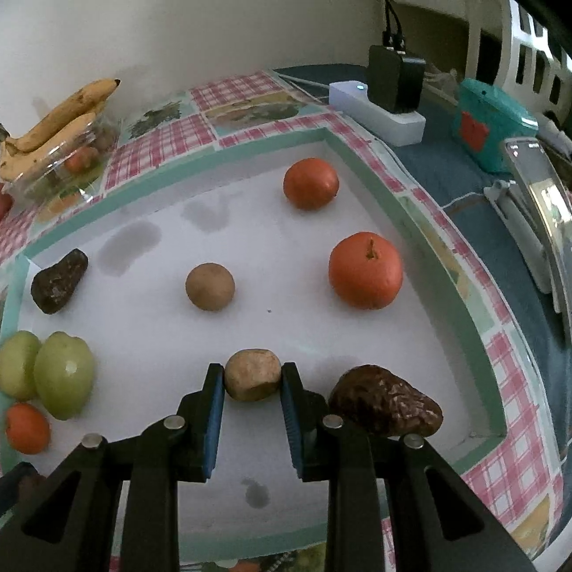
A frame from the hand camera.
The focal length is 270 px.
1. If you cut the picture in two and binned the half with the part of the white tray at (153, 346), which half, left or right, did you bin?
Left
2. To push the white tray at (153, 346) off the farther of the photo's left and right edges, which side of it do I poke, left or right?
Left
